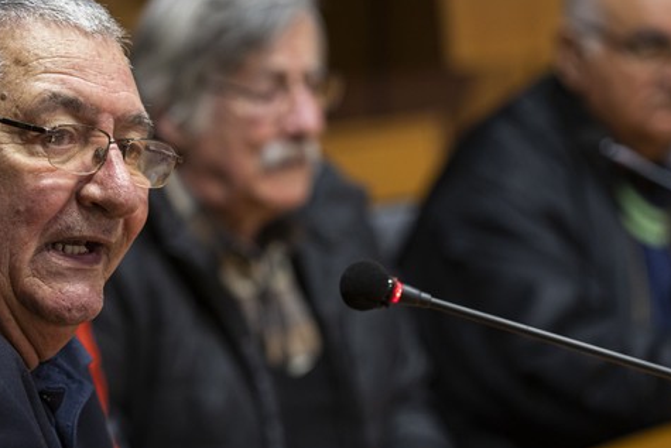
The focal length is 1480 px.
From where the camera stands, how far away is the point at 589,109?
3.21 m

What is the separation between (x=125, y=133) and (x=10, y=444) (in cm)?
32

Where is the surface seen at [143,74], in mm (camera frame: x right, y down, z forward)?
(-339, -264, 2599)

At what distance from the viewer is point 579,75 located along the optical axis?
10.7 feet

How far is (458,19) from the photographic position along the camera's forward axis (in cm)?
471

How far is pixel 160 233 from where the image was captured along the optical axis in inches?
95.6

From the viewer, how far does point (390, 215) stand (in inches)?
125

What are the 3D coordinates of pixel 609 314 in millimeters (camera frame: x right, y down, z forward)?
(528, 175, 2868)

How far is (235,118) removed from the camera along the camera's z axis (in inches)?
100.0

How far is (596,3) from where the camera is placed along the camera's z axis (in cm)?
325

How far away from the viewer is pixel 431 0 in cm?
477

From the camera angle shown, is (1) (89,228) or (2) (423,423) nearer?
(1) (89,228)

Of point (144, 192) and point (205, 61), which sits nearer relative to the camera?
point (144, 192)

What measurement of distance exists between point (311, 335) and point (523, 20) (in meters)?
2.53

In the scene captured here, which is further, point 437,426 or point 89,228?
point 437,426

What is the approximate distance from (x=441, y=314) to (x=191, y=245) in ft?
2.28

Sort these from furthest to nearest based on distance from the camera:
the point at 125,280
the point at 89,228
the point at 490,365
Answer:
the point at 490,365 > the point at 125,280 > the point at 89,228

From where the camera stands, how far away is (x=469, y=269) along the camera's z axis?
114 inches

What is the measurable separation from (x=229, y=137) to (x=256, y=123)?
0.05 m

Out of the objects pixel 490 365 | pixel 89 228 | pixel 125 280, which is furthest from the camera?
pixel 490 365

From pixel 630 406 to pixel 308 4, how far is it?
947 millimetres

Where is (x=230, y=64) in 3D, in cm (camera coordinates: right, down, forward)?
(-18, -28, 256)

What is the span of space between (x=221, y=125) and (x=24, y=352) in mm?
1300
